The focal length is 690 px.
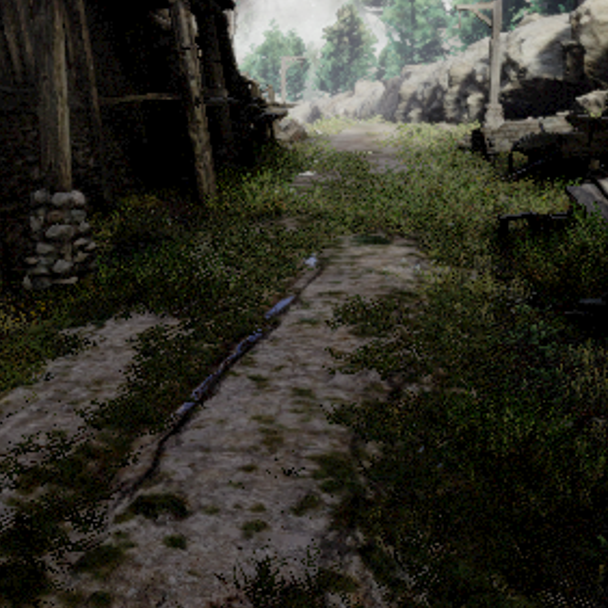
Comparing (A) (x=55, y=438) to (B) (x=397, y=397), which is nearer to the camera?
(A) (x=55, y=438)

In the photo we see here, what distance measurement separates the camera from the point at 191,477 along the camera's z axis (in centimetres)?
437

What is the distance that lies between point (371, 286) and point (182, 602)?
5174 mm

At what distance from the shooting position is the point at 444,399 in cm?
524

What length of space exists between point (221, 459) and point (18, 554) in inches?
53.9

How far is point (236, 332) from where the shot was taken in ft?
22.0

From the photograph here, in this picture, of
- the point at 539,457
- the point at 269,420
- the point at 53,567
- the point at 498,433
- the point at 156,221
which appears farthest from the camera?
the point at 156,221

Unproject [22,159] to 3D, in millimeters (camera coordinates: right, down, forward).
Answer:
(-4493, -2311, 10440)

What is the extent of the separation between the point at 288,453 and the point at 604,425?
2268mm

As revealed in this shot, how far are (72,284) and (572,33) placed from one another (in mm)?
24572

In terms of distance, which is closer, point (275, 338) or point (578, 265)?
point (275, 338)

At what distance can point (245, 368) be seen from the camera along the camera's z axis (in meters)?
5.98

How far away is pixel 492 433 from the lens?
437 centimetres

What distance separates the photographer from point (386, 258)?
9.20m

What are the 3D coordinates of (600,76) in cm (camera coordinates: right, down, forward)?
(1063, -836, 2600)

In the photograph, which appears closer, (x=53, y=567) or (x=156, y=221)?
(x=53, y=567)

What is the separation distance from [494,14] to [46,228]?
20.8m

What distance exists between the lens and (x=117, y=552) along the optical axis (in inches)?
145

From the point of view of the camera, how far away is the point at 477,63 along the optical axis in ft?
111

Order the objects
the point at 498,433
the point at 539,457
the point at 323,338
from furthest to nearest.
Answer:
the point at 323,338
the point at 498,433
the point at 539,457

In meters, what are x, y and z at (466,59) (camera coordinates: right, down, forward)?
(7.80, -12.11, 34.30)

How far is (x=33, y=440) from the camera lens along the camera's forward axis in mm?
4768

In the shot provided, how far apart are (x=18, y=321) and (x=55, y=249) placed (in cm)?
139
